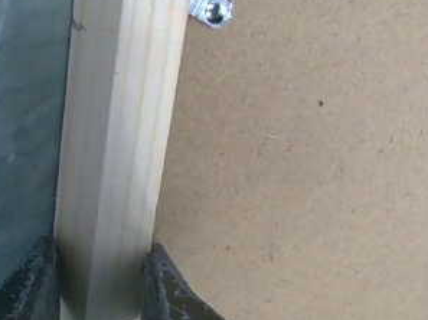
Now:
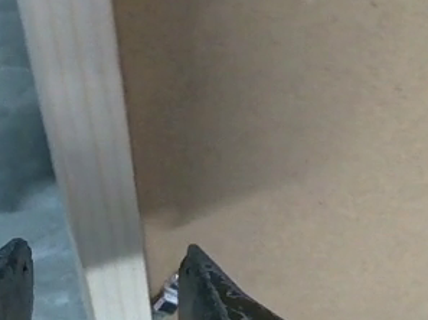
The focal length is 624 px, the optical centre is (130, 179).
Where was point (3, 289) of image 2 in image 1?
on the gripper
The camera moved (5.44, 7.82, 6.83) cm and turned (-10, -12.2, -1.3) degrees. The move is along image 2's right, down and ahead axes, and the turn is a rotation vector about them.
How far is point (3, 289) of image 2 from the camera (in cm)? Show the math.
Same point in image 1: it moves with the camera, so can't triangulate
Depth ≈ 11.0 cm
